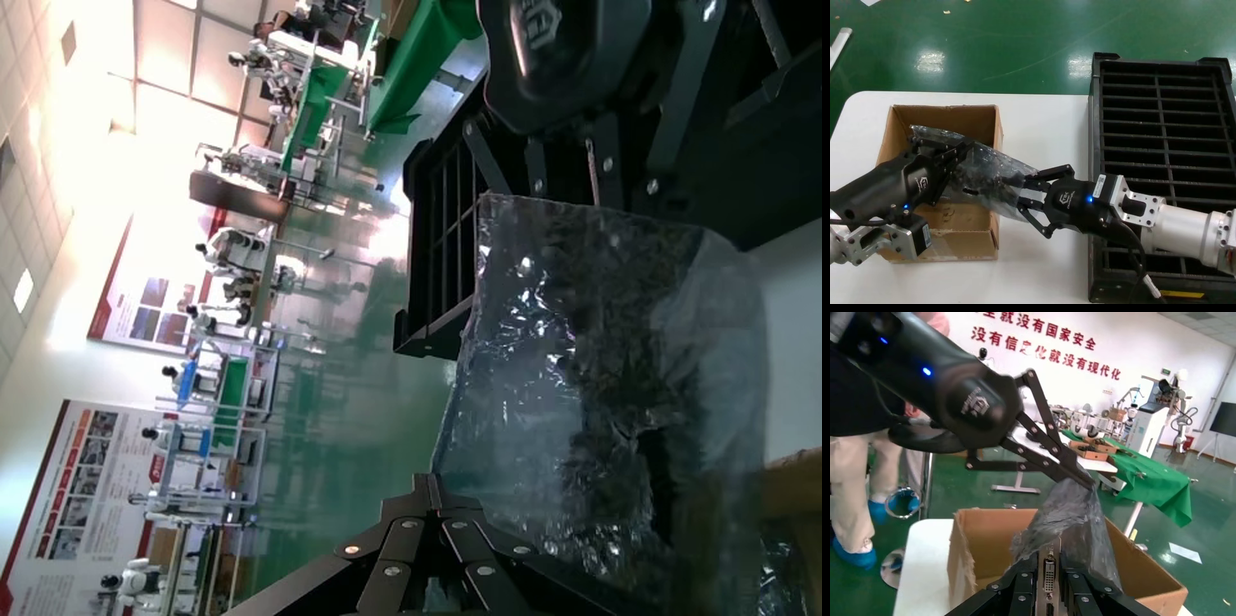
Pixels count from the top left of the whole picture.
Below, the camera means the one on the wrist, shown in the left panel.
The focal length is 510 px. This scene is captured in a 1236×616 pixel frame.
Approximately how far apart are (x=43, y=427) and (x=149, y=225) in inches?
127.08

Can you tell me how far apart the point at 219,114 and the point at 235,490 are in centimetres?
570.7

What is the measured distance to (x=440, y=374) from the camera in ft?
8.534

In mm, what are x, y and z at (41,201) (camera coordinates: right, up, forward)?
(-4681, 1343, 6376)

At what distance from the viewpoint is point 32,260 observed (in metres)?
6.486

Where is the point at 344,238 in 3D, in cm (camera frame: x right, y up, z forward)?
(-63.2, 68.1, 508.8)

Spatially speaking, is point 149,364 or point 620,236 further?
point 149,364

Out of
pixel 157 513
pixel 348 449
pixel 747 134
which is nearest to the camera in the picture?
pixel 747 134

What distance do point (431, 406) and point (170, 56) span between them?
721.5cm

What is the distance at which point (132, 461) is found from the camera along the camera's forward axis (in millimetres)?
6621

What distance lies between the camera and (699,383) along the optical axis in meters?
0.195

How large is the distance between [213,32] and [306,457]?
241.53 inches

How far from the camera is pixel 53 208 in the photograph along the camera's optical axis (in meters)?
6.737

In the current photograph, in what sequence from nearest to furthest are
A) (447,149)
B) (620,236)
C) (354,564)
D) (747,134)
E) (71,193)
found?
(354,564) < (620,236) < (747,134) < (447,149) < (71,193)

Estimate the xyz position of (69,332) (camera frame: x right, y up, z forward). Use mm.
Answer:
(-4714, -382, 6968)

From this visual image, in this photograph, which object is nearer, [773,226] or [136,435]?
[773,226]

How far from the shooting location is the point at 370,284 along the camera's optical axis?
400.2cm

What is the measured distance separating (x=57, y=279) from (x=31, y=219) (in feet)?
3.836

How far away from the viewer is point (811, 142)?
304 millimetres

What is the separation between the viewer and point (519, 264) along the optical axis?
0.211 meters

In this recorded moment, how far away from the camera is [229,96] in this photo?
783.4 cm

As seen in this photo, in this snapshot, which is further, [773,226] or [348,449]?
[348,449]

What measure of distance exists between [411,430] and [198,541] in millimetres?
4781
